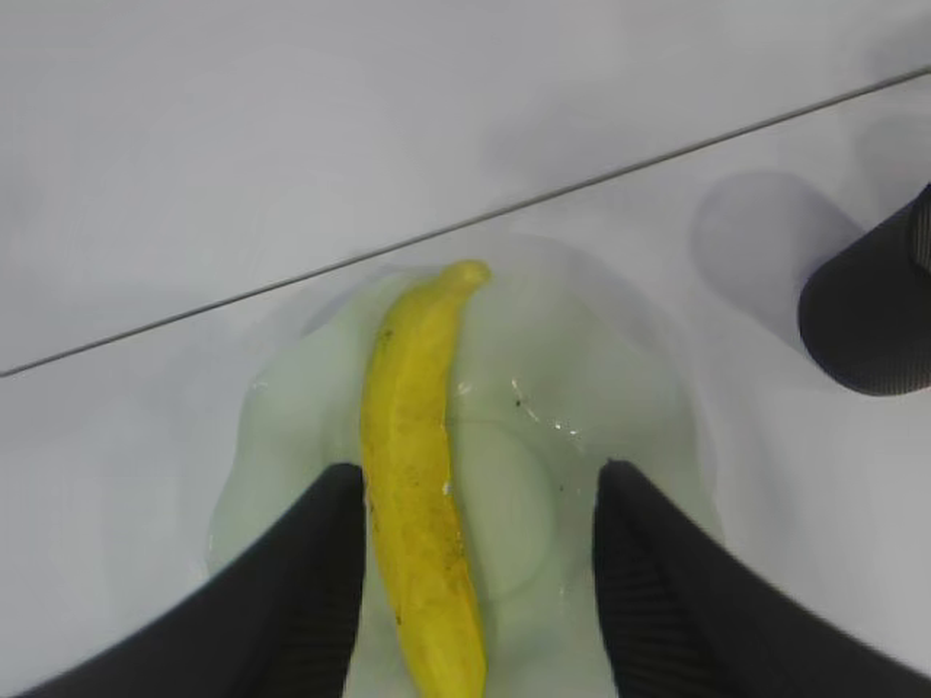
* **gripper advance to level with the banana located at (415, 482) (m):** 0.175
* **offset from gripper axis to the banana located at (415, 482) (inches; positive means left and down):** (1.0, 4.3)
